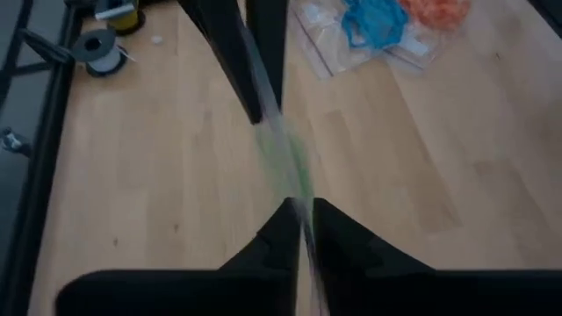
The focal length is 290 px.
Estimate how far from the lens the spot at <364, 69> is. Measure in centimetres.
40.1 cm.
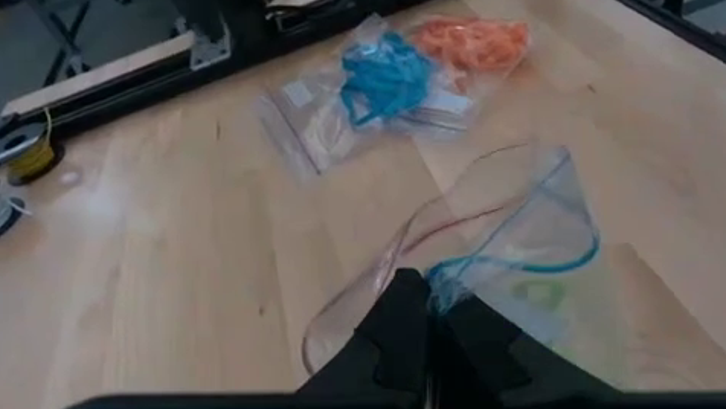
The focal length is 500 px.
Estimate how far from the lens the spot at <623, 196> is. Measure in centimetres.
31.1 cm.
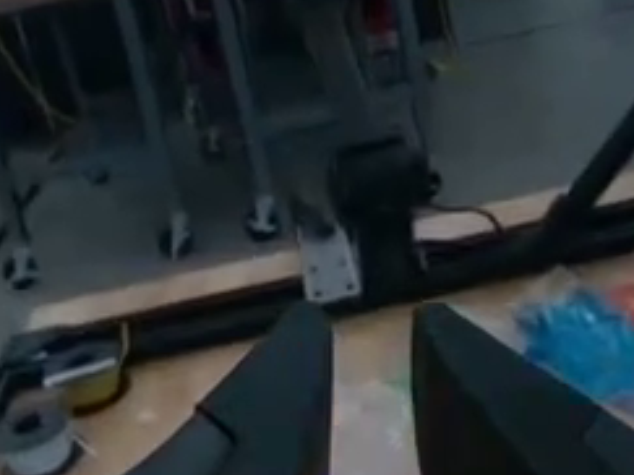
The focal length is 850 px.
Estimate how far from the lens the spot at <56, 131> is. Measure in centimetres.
404.5 cm.
